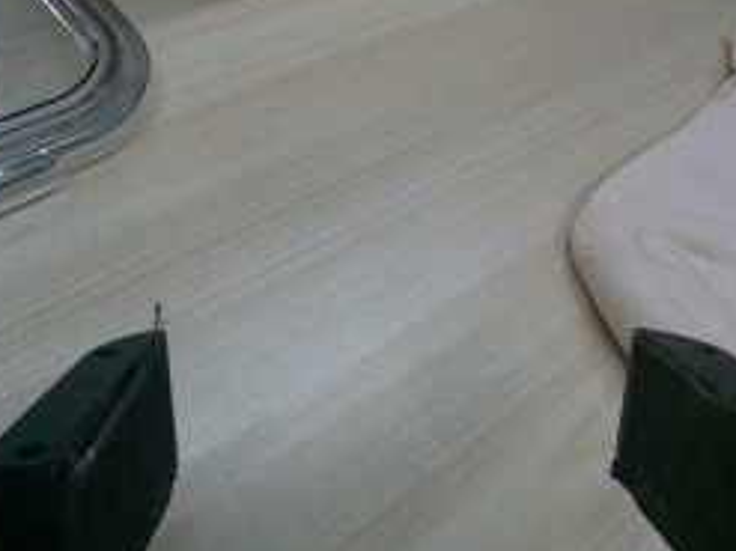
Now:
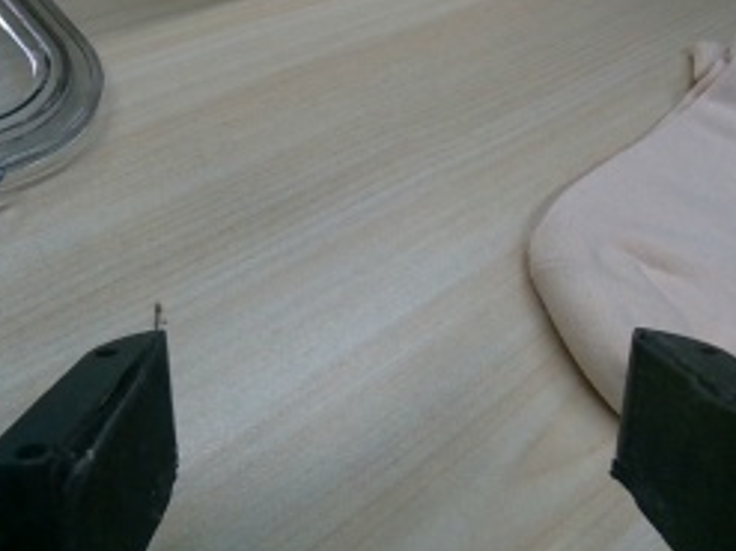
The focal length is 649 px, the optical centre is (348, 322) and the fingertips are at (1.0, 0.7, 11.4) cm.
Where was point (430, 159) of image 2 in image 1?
[472, 145]
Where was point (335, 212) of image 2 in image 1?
[380, 198]
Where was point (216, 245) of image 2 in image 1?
[263, 229]
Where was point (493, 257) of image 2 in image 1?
[536, 243]
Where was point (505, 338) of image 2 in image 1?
[549, 323]
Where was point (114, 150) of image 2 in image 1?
[162, 134]
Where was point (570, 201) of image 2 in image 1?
[612, 188]
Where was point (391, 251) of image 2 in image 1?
[436, 237]
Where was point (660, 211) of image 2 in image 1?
[702, 199]
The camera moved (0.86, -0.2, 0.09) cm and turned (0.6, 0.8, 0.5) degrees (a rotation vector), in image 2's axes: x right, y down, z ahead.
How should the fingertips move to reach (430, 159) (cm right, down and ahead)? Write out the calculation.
Match in image 1: (472, 145)
Lens distortion: small
With the camera's turn undone = (472, 145) rotated by (-0.6, -0.8, -0.5) degrees = (461, 152)
Disparity in x = 461 - 430 = 31 px
Pixels from centre = 461 - 348 = 113 px
Depth = (focal length × move right - pixels from centre × move ahead) / disparity = (649 × 0.86 - 113 × 0.09) / 31 = (558.14 - 10.17) / 31 = 547.97 / 31 = 17.7 cm
Right of the camera = (x - centre x) × depth / focal length = (430 - 348) × 17.7 / 649 = 2.2 cm
Down from the camera = (y - centre y) × depth / focal length = (159 - 322) × 17.7 / 649 = -4.4 cm
Offset = (right, down, depth) - fingertips = (2.2, -4.4, 17.7) - (1.0, 0.7, 11.4) = (1.2, -5.1, 6.3) cm
Between the fingers? no
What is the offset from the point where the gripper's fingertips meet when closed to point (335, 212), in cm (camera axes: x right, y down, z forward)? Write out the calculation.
Match in image 1: (380, 198)
Lens distortion: small
With the camera's turn undone = (380, 198) rotated by (-0.6, -0.8, -0.5) degrees = (370, 205)
Disparity in x = 370 - 335 = 35 px
Pixels from centre = 370 - 348 = 22 px
Depth = (focal length × move right - pixels from centre × move ahead) / disparity = (649 × 0.86 - 22 × 0.09) / 35 = (558.14 - 1.98) / 35 = 556.16 / 35 = 15.9 cm
Right of the camera = (x - centre x) × depth / focal length = (335 - 348) × 15.9 / 649 = -0.3 cm
Down from the camera = (y - centre y) × depth / focal length = (212 - 322) × 15.9 / 649 = -2.7 cm
Offset = (right, down, depth) - fingertips = (-0.3, -2.7, 15.9) - (1.0, 0.7, 11.4) = (-1.3, -3.4, 4.5) cm
Between the fingers? no
